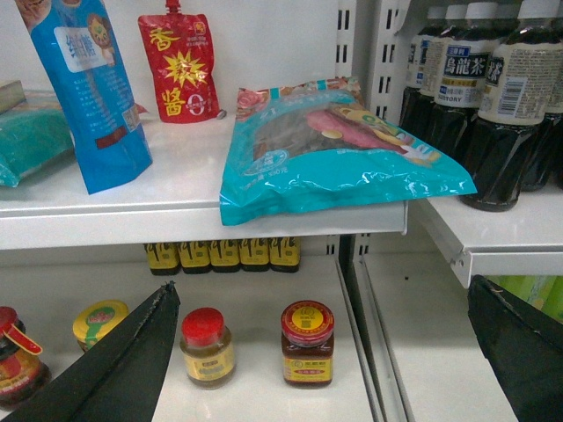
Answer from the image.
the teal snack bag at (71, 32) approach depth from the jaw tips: 10 in
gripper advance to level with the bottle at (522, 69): 11 in
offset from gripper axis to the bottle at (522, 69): Right: 8 in and up: 1 in
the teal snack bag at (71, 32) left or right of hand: Left
